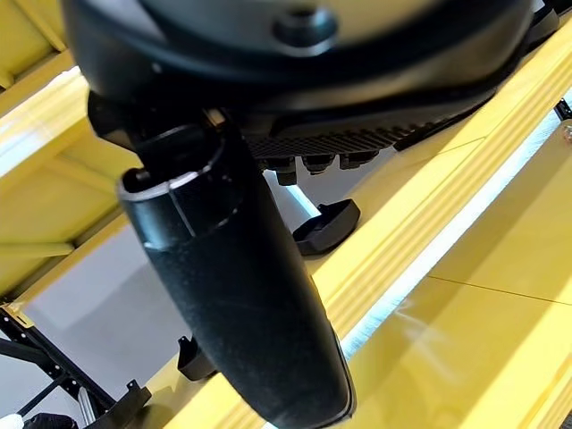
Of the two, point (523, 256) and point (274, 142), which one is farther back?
point (523, 256)
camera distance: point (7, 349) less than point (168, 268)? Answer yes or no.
No
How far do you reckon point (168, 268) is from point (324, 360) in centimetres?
5.3
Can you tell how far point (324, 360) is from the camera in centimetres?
8.2
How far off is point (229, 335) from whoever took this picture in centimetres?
7.0
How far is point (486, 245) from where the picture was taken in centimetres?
74.9
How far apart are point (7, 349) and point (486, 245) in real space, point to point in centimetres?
120.5
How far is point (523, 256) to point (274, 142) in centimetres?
81.7
